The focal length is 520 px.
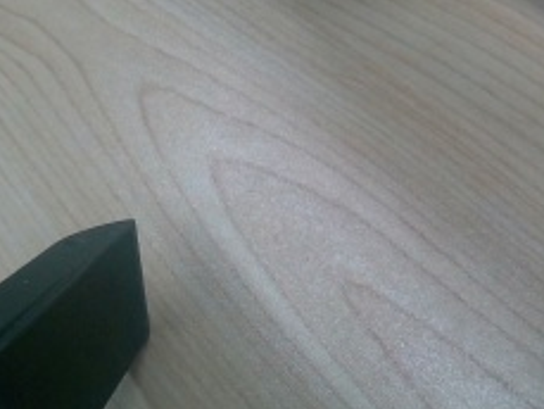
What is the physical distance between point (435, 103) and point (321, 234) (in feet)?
0.183

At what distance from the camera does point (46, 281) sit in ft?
0.251

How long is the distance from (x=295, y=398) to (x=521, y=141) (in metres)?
0.096

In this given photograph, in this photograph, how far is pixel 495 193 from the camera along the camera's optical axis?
139 mm

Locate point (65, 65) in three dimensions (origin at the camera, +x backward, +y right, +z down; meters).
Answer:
(-0.183, -0.068, -0.046)

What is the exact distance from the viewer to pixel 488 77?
156 mm

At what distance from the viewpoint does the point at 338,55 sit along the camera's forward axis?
168mm

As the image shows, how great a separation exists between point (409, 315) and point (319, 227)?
34 mm

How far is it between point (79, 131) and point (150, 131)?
2.3cm

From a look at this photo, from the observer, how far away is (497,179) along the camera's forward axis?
140 millimetres

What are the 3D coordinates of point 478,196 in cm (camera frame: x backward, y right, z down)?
(-13.9, 5.8, -0.2)

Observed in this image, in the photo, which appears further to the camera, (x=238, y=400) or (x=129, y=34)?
(x=129, y=34)

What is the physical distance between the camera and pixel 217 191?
15.2 centimetres

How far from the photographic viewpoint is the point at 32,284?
76 mm

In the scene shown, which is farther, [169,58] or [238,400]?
[169,58]

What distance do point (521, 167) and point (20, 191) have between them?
14.6cm

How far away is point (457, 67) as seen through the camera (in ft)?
0.524

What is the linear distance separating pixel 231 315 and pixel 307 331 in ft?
0.066

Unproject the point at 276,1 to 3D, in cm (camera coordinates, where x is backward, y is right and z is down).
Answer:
(-18.4, 0.2, -7.2)

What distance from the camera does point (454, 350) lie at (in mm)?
122
